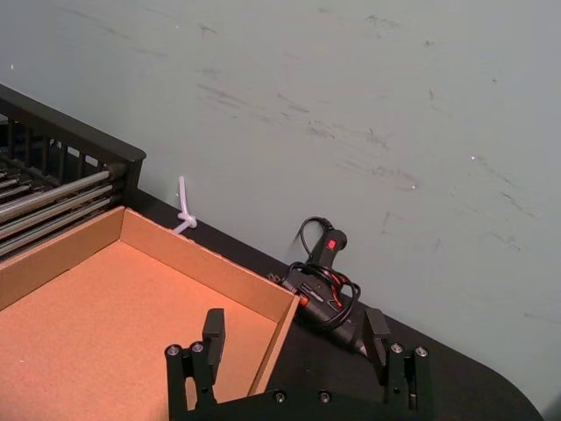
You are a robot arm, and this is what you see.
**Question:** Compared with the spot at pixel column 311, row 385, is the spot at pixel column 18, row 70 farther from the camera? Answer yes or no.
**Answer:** yes

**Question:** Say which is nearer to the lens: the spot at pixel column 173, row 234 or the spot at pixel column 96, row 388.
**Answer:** The spot at pixel column 96, row 388.

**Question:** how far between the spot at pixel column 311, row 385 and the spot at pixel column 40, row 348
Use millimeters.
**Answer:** I get 207 millimeters.

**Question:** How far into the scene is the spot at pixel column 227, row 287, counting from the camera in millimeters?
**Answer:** That's 342 millimeters.

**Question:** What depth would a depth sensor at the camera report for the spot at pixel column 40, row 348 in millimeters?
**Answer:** Approximately 237 millimeters.

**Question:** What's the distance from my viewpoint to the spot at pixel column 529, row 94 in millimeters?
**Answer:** 311 millimeters from the camera.

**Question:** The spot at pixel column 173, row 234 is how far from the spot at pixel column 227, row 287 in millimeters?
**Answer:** Best guess: 74 millimeters.

